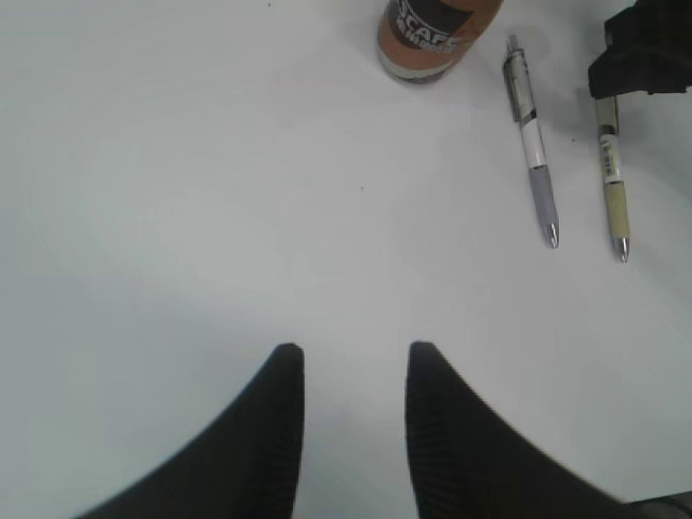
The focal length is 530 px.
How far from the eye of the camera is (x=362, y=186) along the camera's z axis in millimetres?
346

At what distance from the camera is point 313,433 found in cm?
31.8

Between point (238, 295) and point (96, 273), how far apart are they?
82 mm

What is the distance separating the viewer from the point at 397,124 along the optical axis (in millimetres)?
356

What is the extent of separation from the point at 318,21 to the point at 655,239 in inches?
10.92

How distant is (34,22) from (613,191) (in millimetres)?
388

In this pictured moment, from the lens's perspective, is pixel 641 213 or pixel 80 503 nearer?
pixel 80 503

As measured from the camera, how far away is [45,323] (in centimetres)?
30.3

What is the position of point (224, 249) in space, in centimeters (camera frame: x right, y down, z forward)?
(-7.5, 0.4, 32.5)

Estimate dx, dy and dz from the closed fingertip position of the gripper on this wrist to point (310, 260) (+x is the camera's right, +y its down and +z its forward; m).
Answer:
(-0.025, -0.020, 0.213)

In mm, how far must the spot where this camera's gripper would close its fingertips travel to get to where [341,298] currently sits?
212

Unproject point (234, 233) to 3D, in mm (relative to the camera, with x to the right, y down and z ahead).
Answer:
(-69, -6, 327)

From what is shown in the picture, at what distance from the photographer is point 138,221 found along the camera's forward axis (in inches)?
12.56

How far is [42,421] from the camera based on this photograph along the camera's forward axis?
295 mm

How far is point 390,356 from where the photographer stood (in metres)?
0.333

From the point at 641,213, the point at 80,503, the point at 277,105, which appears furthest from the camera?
the point at 641,213

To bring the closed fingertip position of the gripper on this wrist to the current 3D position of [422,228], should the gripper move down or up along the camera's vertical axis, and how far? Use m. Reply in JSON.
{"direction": "up", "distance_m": 0.040}

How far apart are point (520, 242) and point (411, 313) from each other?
0.090m

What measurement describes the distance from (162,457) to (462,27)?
0.291 meters

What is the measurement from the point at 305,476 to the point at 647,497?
8.85 inches

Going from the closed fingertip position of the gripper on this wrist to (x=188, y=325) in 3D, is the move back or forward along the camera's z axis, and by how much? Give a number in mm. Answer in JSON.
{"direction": "forward", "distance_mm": 195}

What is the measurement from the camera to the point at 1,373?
0.295 meters

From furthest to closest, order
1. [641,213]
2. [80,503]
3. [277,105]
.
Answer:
1. [641,213]
2. [277,105]
3. [80,503]

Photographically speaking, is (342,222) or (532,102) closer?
(342,222)

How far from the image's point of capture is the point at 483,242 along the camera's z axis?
35.4 cm

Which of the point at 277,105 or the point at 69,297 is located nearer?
the point at 69,297

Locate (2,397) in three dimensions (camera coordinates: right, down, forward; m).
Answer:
(-0.188, 0.085, 0.294)
